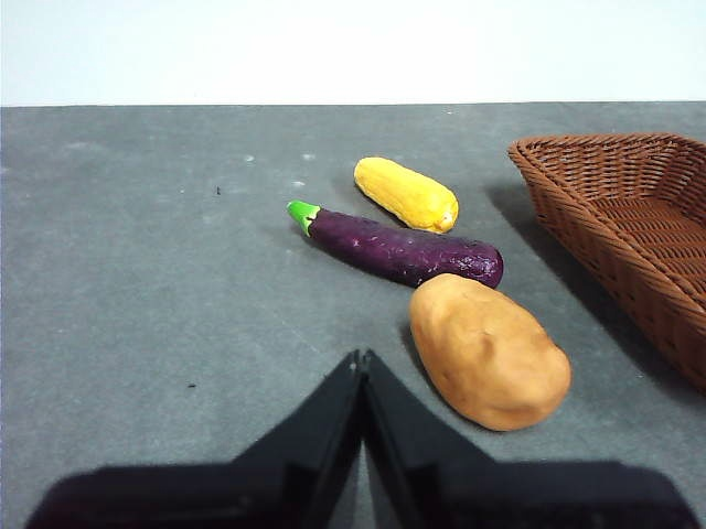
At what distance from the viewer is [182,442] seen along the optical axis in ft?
0.805

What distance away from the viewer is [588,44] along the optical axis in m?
0.748

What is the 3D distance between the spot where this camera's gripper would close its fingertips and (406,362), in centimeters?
17.1

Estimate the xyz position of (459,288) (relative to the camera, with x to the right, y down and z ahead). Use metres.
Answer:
(0.053, 0.012, 0.270)

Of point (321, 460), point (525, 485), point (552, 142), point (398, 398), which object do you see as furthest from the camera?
point (552, 142)

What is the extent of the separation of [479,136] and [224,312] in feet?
1.450

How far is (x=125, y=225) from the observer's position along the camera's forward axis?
0.413 meters

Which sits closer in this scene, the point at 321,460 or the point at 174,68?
the point at 321,460

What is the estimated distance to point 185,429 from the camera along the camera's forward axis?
0.825ft

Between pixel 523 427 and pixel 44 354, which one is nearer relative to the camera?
pixel 523 427

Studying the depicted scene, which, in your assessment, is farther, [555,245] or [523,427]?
[555,245]

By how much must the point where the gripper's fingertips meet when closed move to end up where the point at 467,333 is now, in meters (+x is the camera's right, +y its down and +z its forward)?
(0.051, 0.006, 0.110)

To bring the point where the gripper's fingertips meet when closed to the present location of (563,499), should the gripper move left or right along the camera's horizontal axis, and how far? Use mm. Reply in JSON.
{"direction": "right", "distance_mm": 21}

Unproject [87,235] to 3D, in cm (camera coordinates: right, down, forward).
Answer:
(-21.6, -2.4, 39.7)

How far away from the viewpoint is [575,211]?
1.138ft

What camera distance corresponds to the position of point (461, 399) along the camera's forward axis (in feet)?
0.821

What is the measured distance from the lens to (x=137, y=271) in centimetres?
36.0

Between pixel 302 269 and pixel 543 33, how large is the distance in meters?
0.577

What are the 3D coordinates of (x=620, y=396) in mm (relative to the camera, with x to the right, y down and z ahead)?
(147, 74, 285)

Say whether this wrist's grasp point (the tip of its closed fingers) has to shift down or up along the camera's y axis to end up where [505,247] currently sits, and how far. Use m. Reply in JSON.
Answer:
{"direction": "up", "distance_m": 0.042}

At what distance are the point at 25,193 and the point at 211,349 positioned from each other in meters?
0.284

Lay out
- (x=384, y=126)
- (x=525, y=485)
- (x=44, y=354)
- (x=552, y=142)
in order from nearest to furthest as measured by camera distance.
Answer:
(x=525, y=485)
(x=44, y=354)
(x=552, y=142)
(x=384, y=126)

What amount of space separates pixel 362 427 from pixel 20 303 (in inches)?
11.98

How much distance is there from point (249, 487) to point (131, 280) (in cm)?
33.3

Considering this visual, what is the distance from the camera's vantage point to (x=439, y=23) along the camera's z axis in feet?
2.276

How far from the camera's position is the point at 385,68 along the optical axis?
716 millimetres

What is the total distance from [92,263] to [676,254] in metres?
0.451
